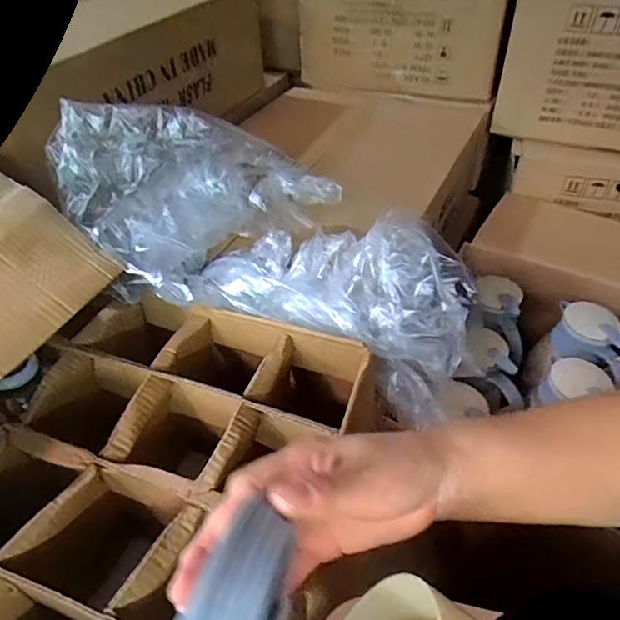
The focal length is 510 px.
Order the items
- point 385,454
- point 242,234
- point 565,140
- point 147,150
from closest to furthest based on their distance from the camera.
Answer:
1. point 385,454
2. point 147,150
3. point 242,234
4. point 565,140

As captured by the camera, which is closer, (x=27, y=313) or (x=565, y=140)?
(x=27, y=313)

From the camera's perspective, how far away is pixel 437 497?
0.930 feet

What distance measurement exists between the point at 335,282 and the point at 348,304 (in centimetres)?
4.4

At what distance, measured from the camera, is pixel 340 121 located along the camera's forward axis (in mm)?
1244

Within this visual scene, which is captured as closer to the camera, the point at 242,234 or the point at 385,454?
the point at 385,454

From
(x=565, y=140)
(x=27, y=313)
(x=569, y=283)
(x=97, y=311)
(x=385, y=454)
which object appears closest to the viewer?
(x=385, y=454)

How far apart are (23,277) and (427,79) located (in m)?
0.939

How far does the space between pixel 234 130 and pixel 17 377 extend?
378 millimetres

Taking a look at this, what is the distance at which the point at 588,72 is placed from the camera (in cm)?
96.3

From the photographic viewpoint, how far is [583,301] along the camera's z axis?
2.849 ft

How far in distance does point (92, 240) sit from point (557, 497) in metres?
0.503

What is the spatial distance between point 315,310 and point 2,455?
35.3cm

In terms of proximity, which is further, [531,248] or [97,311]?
[531,248]

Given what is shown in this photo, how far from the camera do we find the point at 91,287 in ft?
1.777

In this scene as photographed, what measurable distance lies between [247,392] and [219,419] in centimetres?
7.2

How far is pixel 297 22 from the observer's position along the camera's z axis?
3.730ft

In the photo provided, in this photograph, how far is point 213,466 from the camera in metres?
0.480

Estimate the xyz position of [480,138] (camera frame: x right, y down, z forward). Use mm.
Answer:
(371, -373, 1111)

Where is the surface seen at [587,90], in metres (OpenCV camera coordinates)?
(0.543, -0.429, 0.996)

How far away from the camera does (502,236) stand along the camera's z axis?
1150mm

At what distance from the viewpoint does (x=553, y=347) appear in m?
0.864

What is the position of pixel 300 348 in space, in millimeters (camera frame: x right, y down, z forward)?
(-12, 47, 617)
